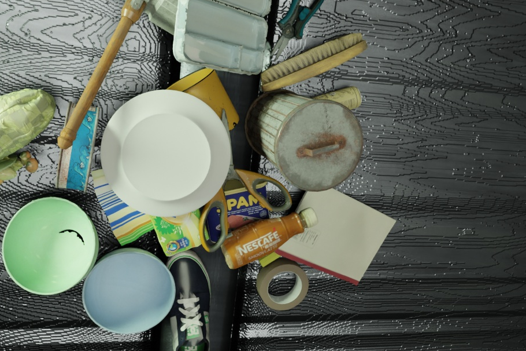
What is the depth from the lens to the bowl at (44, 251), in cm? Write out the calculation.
Edge pixels: (50, 196), (50, 295)
True size across the view ≈ 15.6 cm
Apparent size = 295 − 196 = 99 px
Focal length ≈ 530 px
Distance from the camera = focal length × true size ÷ apparent size = 530 × 15.6 ÷ 99 = 83.5 cm
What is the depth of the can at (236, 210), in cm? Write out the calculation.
Edge pixels: (206, 222), (267, 194)
True size across the view ≈ 11.6 cm
Apparent size = √((267 − 206)² + (222 − 194)²) = 67 px
Distance from the camera = focal length × true size ÷ apparent size = 530 × 11.6 ÷ 67 = 91.8 cm
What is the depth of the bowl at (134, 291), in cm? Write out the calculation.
Edge pixels: (81, 292), (175, 292)
True size across the view ≈ 15.9 cm
Apparent size = 175 − 81 = 94 px
Distance from the camera = focal length × true size ÷ apparent size = 530 × 15.9 ÷ 94 = 89.6 cm
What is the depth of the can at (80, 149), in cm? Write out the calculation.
Edge pixels: (90, 106), (77, 190)
True size across the view ≈ 12.6 cm
Apparent size = √((90 − 77)² + (190 − 106)²) = 85 px
Distance from the camera = focal length × true size ÷ apparent size = 530 × 12.6 ÷ 85 = 78.6 cm
